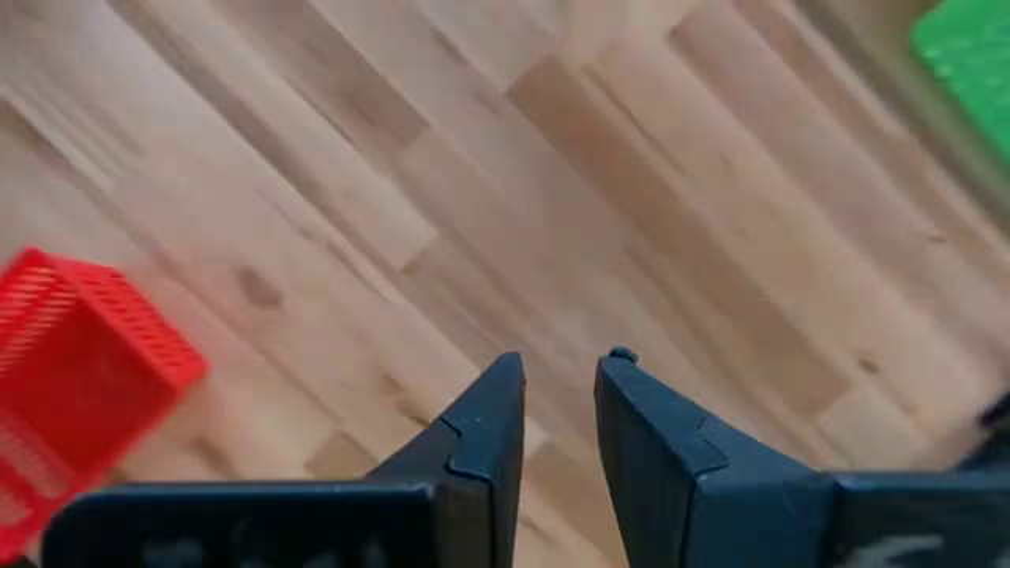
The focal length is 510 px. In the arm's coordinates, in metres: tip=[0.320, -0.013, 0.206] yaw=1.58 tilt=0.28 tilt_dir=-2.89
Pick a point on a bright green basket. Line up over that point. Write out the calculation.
Bright green basket: at (963, 32)
Where the gripper would land: (554, 284)
Error right in the image ~ 0.240 m
Error up in the image ~ 0.152 m
Image right, in the arm's axes = (cos(yaw), sin(yaw)) = (cos(1.58), sin(1.58)) = (-0.009, 1.000)
Image up, in the arm's axes = (-sin(yaw), cos(yaw)) = (-1.000, -0.009)
Move = error right * image right + error up * image up = 0.240 * (-0.009, 1.000) + 0.152 * (-1.000, -0.009) = (-0.154, 0.239) m
New position = tip + move = (0.320, -0.013) + (-0.154, 0.239) = (0.166, 0.226) m
Distance to move = sqrt((-0.154)**2 + 0.239**2) = 0.284 m
Lined up before the move (within 0.02 m)? 0.284 >= 0.02, so no
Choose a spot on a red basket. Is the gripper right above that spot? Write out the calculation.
Red basket: at (100, 368)
Where the gripper would land: (554, 284)
Error right in the image ~ -0.298 m
Error up in the image ~ -0.056 m
Image right, in the arm's axes = (cos(yaw), sin(yaw)) = (cos(1.58), sin(1.58)) = (-0.009, 1.000)
Image up, in the arm's axes = (-sin(yaw), cos(yaw)) = (-1.000, -0.009)
Move = error right * image right + error up * image up = -0.298 * (-0.009, 1.000) + (-0.056) * (-1.000, -0.009) = (0.059, -0.297) m
New position = tip + move = (0.320, -0.013) + (0.059, -0.297) = (0.379, -0.310) m
Distance to move = sqrt(0.059**2 + (-0.297)**2) = 0.303 m
Lined up (within 0.02 m)? 0.303 >= 0.02, so no
